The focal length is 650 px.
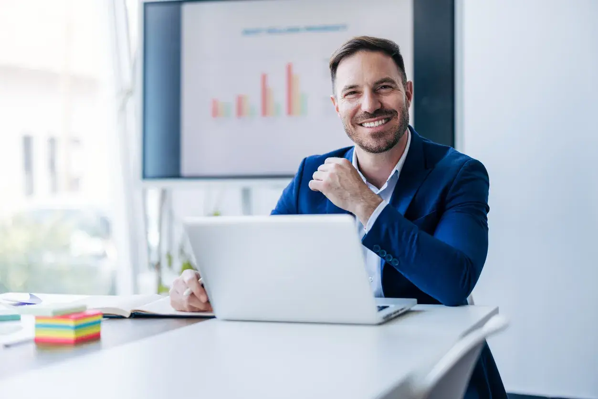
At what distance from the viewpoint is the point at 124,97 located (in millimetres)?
3652

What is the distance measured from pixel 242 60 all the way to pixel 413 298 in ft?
6.01

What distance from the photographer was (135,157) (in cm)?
365

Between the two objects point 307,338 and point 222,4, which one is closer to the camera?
point 307,338

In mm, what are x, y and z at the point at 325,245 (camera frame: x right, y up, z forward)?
(43, -76, 1077)

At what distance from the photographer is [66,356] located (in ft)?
3.18

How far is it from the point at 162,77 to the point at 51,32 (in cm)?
111

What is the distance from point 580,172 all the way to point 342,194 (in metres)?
1.81

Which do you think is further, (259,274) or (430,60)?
(430,60)

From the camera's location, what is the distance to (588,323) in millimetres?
2924

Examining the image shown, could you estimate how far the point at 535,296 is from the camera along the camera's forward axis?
2996mm

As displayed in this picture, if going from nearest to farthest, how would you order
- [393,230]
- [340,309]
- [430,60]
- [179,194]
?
[340,309] → [393,230] → [430,60] → [179,194]

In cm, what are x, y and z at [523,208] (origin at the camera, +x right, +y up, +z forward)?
(103, -4, 301)

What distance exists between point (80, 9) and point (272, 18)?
4.53 ft

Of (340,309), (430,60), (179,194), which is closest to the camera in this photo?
(340,309)

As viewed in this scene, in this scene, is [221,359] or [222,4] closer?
[221,359]

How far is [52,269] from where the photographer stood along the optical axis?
4152 millimetres

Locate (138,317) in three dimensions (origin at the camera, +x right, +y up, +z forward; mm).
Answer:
(-335, -246, 1366)

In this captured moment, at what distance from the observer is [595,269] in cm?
291

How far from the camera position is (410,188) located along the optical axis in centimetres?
171

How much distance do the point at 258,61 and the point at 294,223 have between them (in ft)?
7.09

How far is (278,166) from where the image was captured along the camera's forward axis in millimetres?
3078

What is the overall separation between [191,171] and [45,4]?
5.11 ft
